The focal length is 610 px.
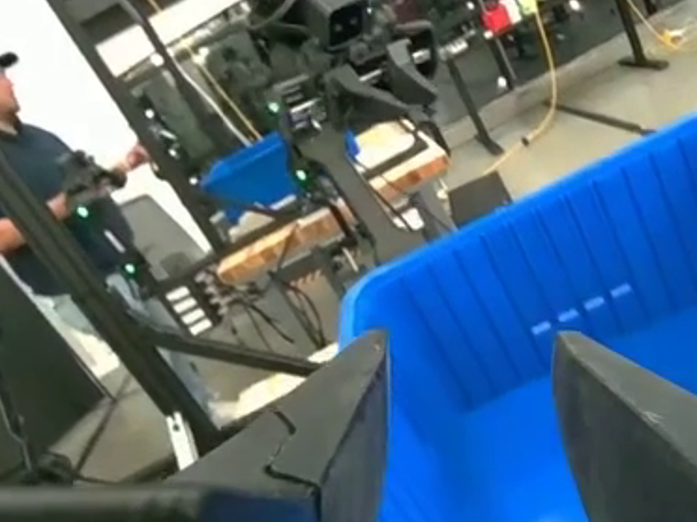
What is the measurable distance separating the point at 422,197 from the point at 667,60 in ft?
12.275

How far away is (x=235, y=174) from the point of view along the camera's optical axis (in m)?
2.253

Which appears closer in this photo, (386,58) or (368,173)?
(386,58)

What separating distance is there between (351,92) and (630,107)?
4112 millimetres

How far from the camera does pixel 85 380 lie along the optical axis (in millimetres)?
3755

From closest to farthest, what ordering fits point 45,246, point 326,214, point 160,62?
point 45,246, point 326,214, point 160,62

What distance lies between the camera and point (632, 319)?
1.919ft

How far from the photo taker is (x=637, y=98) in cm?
414.1

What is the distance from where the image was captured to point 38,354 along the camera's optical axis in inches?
141.77

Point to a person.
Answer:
(38,156)

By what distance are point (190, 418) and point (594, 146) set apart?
11.572 ft

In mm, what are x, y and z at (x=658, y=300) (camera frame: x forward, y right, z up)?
(576, 311, -40)

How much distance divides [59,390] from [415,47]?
360.8 centimetres

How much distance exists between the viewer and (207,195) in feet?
7.481

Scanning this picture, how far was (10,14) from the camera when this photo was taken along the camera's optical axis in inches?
125.18

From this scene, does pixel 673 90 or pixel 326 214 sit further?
pixel 673 90

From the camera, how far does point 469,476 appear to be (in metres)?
0.570

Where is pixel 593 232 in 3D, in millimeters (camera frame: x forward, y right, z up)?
(563, 237, 27)
